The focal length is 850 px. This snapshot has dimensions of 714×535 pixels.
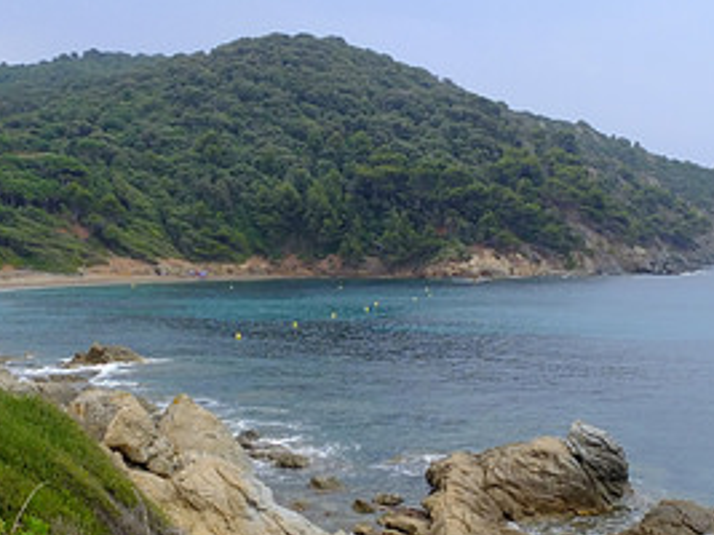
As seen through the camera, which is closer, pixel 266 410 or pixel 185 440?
pixel 185 440

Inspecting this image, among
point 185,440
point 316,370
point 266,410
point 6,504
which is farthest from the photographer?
point 316,370

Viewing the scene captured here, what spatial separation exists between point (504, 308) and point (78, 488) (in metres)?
60.2

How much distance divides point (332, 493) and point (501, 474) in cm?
438

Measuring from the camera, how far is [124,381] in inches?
1405

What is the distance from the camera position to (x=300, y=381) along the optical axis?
37972 mm

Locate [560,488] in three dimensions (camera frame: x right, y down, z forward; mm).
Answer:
(5020, 5548, 21535)

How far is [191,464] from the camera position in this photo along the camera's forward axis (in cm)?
1829

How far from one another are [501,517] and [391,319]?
41.0m

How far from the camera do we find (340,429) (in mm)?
29429

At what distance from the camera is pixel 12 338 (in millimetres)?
47680

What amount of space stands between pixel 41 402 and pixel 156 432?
673 centimetres

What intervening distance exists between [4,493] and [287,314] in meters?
54.5

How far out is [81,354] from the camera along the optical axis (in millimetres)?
41852

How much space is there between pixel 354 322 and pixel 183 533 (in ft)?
151

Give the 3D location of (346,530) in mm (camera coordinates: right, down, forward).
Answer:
(-283, 6133, 19495)

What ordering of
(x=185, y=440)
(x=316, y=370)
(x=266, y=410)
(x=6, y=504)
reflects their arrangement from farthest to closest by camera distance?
1. (x=316, y=370)
2. (x=266, y=410)
3. (x=185, y=440)
4. (x=6, y=504)

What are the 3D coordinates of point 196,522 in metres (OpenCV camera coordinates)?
(-3.08, 4.88, 15.76)

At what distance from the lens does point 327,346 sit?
48.1 metres

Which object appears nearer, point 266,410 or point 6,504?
point 6,504

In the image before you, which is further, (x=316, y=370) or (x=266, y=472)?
(x=316, y=370)

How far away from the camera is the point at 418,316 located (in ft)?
208

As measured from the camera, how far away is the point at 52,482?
10.2 meters
